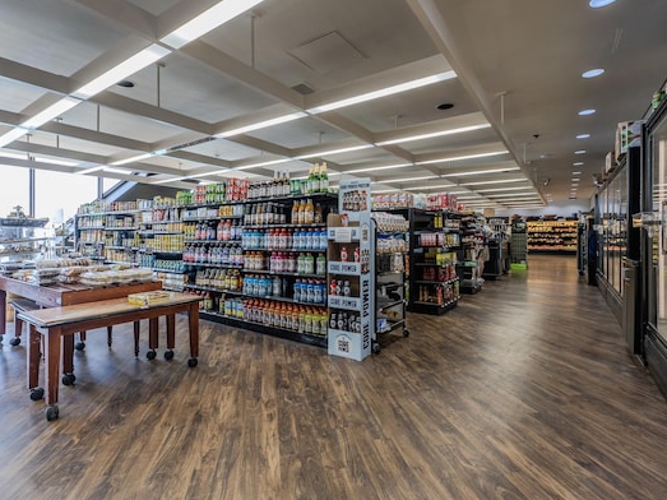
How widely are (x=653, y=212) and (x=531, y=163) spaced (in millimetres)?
9711

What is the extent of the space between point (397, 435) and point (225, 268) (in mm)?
4017

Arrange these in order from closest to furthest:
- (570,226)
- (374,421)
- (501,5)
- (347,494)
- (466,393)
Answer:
(347,494) → (374,421) → (466,393) → (501,5) → (570,226)

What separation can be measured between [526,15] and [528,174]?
9314 mm

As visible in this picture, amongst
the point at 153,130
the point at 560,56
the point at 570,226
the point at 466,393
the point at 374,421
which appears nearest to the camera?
the point at 374,421

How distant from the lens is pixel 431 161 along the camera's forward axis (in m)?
9.13

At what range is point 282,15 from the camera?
13.2ft

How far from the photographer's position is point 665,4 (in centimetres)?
390

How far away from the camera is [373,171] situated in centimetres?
1187

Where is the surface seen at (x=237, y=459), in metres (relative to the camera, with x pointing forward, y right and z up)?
(2.30, -0.61, -1.33)

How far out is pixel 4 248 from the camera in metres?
5.46

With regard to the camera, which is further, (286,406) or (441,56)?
(441,56)

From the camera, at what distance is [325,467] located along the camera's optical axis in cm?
222

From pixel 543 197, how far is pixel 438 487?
2103cm

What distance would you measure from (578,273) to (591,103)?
8.21 metres

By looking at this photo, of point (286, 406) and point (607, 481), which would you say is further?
point (286, 406)

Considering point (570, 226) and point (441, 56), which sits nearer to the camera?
point (441, 56)

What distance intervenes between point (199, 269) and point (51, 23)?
149 inches

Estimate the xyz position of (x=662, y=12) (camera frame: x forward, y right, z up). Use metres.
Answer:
(4.03, 3.67, 2.65)

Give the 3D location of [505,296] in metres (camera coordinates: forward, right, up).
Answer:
(8.44, 4.00, -1.08)

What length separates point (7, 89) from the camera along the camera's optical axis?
612 centimetres

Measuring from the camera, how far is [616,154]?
612 cm

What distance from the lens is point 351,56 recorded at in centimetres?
493
